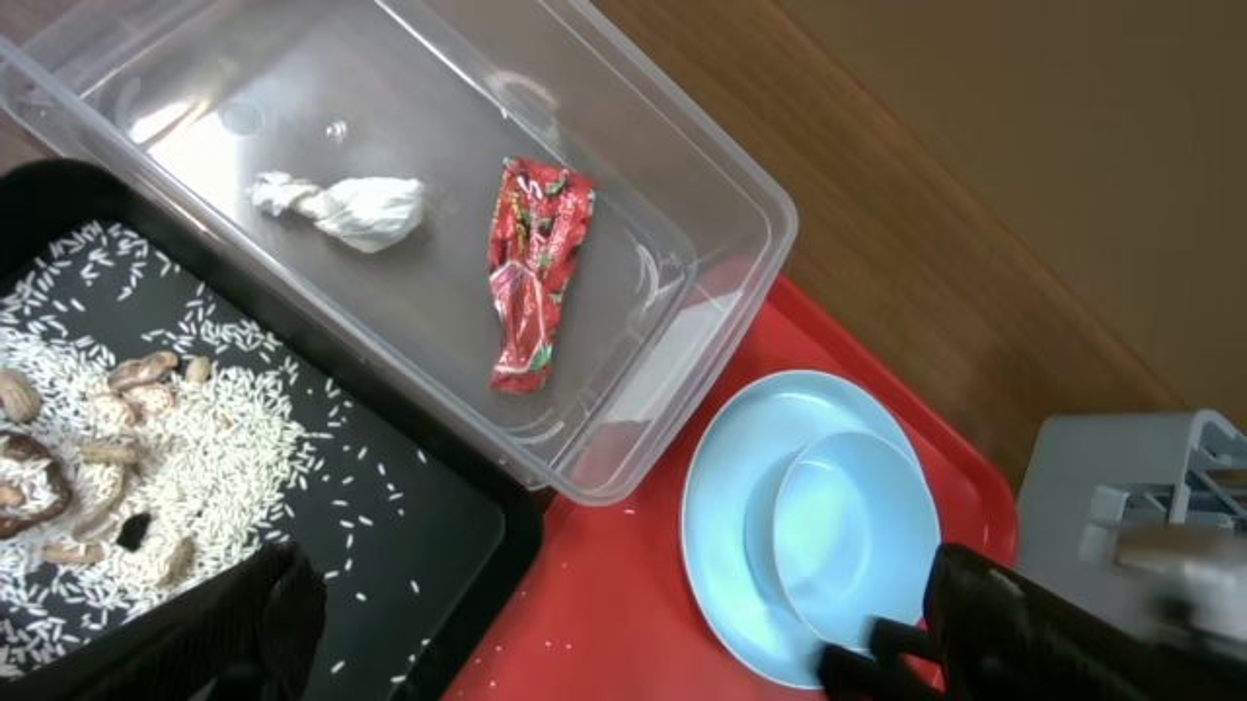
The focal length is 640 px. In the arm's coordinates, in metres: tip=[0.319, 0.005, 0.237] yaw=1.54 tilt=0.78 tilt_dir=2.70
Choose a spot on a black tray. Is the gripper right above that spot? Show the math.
Black tray: at (460, 544)
Spot straight below the gripper: (438, 526)
Error right in the picture ≈ 0.011 m
Error up in the picture ≈ -0.009 m
Picture right, in the arm's axes = (cos(yaw), sin(yaw)) = (cos(1.54), sin(1.54)) = (0.031, 1.000)
Picture up, in the arm's axes = (-sin(yaw), cos(yaw)) = (-1.000, 0.031)
Move = error right * picture right + error up * picture up = 0.011 * (0.031, 1.000) + (-0.009) * (-1.000, 0.031) = (0.009, 0.011) m
Target = tip + move = (0.319, 0.005) + (0.009, 0.011) = (0.328, 0.016) m
Length of the move = sqrt(0.009^2 + 0.011^2) = 0.014 m
Lined up (within 0.02 m)? 0.014 < 0.02, so yes
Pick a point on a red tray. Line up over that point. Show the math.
Red tray: at (599, 633)
Spot straight below the gripper: (438, 526)
Error right in the picture ≈ 0.087 m
Error up in the picture ≈ -0.055 m
Picture right, in the arm's axes = (cos(yaw), sin(yaw)) = (cos(1.54), sin(1.54)) = (0.031, 1.000)
Picture up, in the arm's axes = (-sin(yaw), cos(yaw)) = (-1.000, 0.031)
Move = error right * picture right + error up * picture up = 0.087 * (0.031, 1.000) + (-0.055) * (-1.000, 0.031) = (0.058, 0.085) m
Target = tip + move = (0.319, 0.005) + (0.058, 0.085) = (0.377, 0.090) m
Length of the move = sqrt(0.058^2 + 0.085^2) = 0.103 m
Already lined up (within 0.02 m)? 0.103 >= 0.02, so no
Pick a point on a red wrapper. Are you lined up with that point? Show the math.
Red wrapper: at (542, 211)
Spot straight below the gripper: (438, 526)
Error right in the picture ≈ 0.042 m
Error up in the picture ≈ 0.173 m
Picture right, in the arm's axes = (cos(yaw), sin(yaw)) = (cos(1.54), sin(1.54)) = (0.031, 1.000)
Picture up, in the arm's axes = (-sin(yaw), cos(yaw)) = (-1.000, 0.031)
Move = error right * picture right + error up * picture up = 0.042 * (0.031, 1.000) + 0.173 * (-1.000, 0.031) = (-0.172, 0.047) m
Target = tip + move = (0.319, 0.005) + (-0.172, 0.047) = (0.147, 0.052) m
Length of the move = sqrt((-0.172)^2 + 0.047^2) = 0.178 m
Lined up (within 0.02 m)? 0.178 >= 0.02, so no
